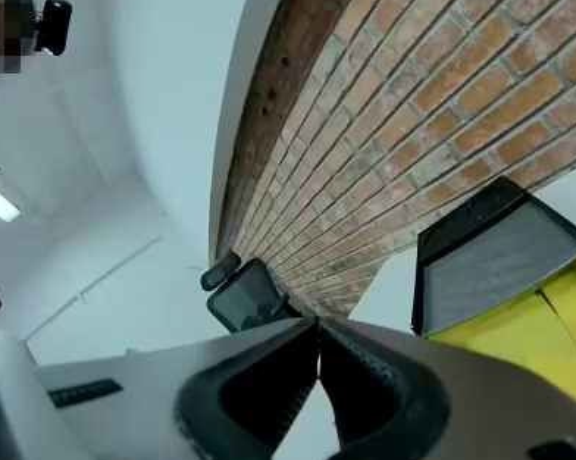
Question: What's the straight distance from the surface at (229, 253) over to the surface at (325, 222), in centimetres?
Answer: approximately 87.0cm

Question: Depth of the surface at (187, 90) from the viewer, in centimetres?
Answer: approximately 66.0cm

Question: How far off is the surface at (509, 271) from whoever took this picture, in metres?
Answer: approximately 0.167m

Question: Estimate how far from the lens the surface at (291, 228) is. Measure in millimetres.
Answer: approximately 966mm

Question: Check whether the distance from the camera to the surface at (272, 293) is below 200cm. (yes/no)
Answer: yes

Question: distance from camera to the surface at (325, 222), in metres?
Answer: approximately 0.774m

